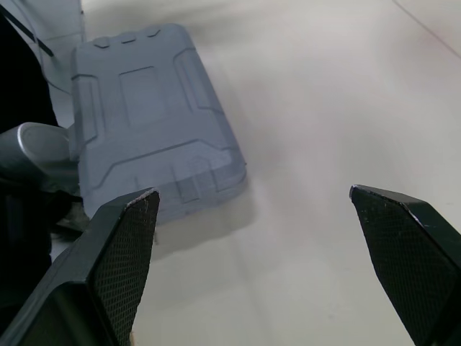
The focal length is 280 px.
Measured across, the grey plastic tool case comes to 124mm.
